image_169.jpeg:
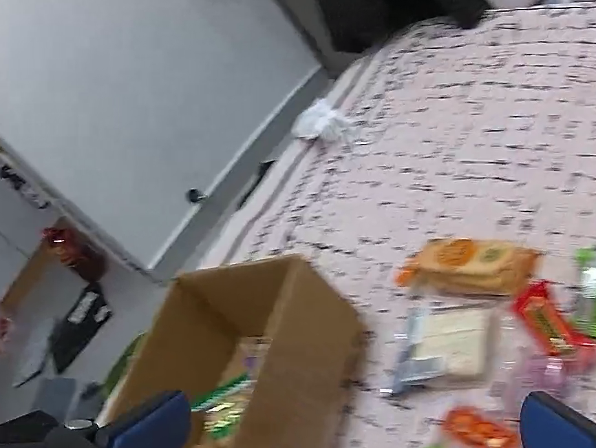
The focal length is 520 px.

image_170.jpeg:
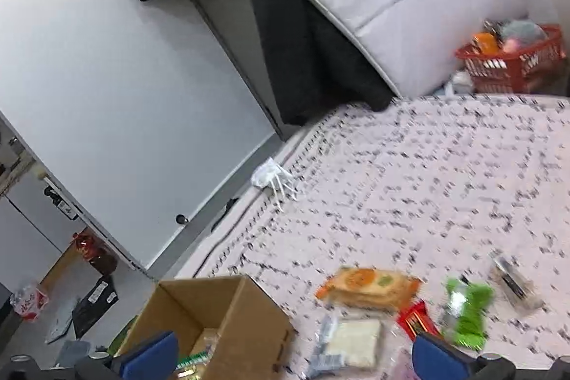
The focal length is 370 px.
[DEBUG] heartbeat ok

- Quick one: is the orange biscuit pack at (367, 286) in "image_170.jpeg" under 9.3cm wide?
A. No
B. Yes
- B.
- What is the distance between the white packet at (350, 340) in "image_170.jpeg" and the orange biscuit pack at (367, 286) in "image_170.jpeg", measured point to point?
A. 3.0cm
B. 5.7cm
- B.
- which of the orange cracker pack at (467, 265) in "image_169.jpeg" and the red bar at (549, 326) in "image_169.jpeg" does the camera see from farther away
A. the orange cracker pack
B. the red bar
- A.
